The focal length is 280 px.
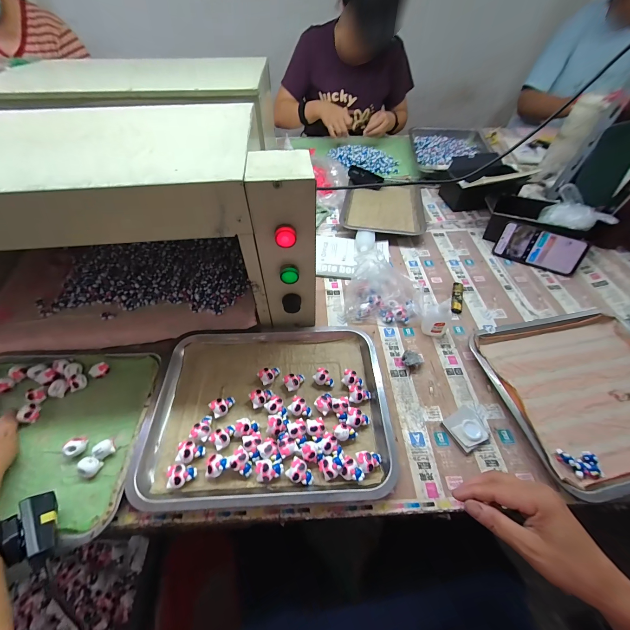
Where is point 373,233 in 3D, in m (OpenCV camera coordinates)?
(0.138, -0.193, 0.658)

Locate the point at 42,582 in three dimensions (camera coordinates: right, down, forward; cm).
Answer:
(-44.6, 43.9, 45.4)

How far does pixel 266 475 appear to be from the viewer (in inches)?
13.90

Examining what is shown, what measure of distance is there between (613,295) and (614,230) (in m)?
0.122

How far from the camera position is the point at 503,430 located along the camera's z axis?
0.408 meters

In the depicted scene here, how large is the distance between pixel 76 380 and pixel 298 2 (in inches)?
73.37

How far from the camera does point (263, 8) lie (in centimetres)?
137.9

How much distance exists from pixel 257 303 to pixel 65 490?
0.352 metres

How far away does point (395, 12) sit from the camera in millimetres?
751

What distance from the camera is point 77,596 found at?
44.9cm

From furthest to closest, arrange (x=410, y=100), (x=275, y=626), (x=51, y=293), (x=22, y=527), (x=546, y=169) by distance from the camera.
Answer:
(x=410, y=100) → (x=546, y=169) → (x=51, y=293) → (x=275, y=626) → (x=22, y=527)

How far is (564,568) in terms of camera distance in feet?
0.810

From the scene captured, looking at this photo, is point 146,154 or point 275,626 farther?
point 275,626

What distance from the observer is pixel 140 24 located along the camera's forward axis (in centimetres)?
139.9

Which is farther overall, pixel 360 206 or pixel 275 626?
pixel 360 206

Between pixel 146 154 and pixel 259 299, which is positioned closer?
pixel 146 154

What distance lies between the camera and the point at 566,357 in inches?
18.65

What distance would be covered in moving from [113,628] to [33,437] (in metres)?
0.323

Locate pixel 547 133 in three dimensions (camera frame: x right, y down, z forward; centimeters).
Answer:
(68.1, -53.3, 80.9)

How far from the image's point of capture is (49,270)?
57.6cm

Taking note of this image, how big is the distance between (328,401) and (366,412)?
0.203 ft

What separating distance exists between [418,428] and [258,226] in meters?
0.365

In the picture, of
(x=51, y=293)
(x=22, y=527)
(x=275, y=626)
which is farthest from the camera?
(x=51, y=293)
